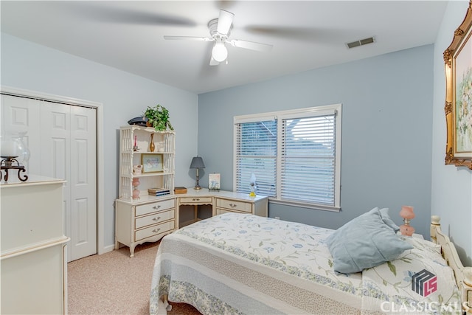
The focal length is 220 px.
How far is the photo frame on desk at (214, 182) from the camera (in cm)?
402.0
